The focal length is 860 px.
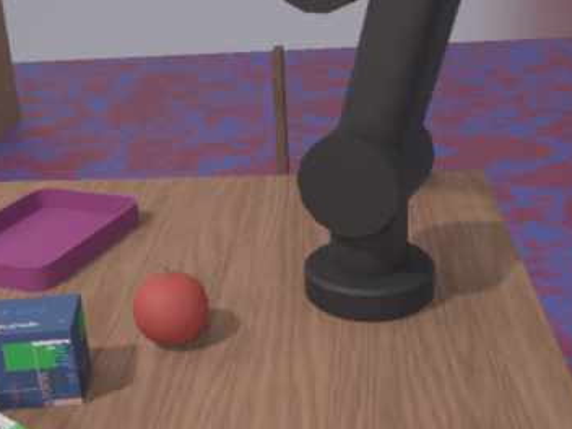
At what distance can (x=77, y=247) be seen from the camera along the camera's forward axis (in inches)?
38.16

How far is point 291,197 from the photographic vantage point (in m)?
1.16

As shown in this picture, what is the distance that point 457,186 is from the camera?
1165mm

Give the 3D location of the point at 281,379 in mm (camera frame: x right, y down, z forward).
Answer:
(-4, 145, 756)

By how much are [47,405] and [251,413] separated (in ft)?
0.58

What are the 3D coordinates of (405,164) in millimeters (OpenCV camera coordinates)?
(110, -46, 800)

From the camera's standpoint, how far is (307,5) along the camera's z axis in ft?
2.58

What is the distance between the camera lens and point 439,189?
1.16 meters

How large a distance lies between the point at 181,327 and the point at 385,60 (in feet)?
0.99

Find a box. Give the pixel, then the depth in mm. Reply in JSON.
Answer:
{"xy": [12, 351], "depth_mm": 705}

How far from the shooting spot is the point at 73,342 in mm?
712

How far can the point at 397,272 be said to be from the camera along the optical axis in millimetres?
858

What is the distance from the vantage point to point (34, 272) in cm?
91.9
